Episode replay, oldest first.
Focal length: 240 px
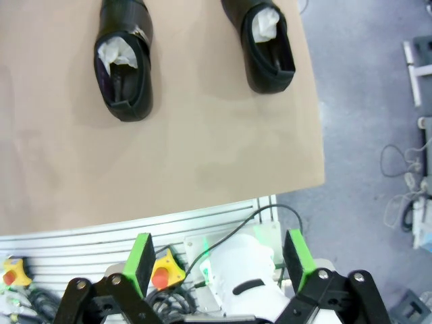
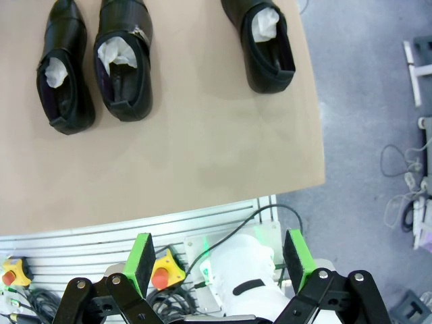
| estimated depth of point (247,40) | 32 cm |
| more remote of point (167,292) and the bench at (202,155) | Point (167,292) |
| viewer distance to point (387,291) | 168 cm |
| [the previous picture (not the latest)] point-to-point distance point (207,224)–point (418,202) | 196 cm |
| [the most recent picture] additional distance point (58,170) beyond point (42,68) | 11 cm |
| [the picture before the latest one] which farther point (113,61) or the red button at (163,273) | The red button at (163,273) |
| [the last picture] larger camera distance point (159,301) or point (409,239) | Point (409,239) |
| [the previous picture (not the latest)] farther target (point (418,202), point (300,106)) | Point (418,202) |
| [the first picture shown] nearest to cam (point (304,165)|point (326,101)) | Point (304,165) |
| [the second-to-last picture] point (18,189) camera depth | 39 cm |
